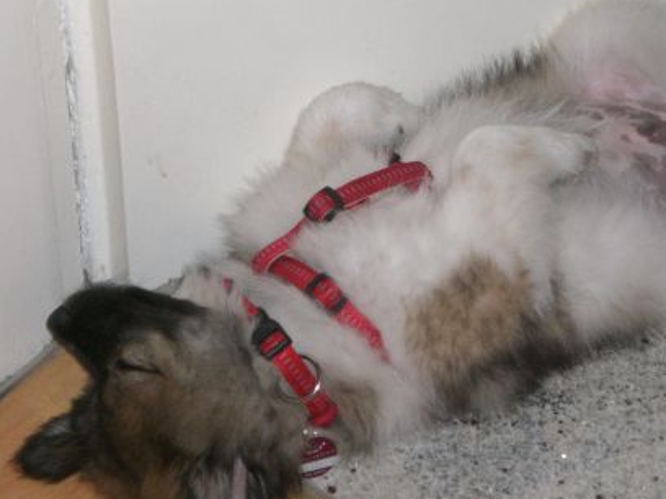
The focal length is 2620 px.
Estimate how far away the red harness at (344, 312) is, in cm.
166.2
